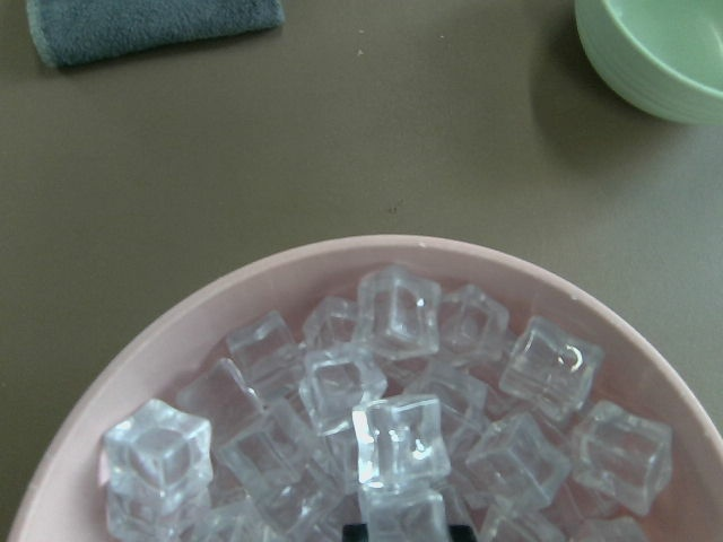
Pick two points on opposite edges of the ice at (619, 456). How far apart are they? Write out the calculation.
Real size ≈ 2.7 cm
Opposite edges: (601, 492), (640, 418)
Apparent size = √((640 - 601)² + (492 - 418)²) = 84 px
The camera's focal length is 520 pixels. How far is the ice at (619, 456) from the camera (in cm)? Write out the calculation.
Distance = focal length · real size / apparent size = 520 · 2.7 / 84 = 16.7 cm
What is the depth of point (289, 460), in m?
0.173
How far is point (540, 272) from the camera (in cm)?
15.4
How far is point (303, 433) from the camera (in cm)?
17.3
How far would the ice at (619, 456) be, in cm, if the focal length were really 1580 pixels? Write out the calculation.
Distance = focal length · real size / apparent size = 1580 · 2.7 / 84 = 50.8 cm
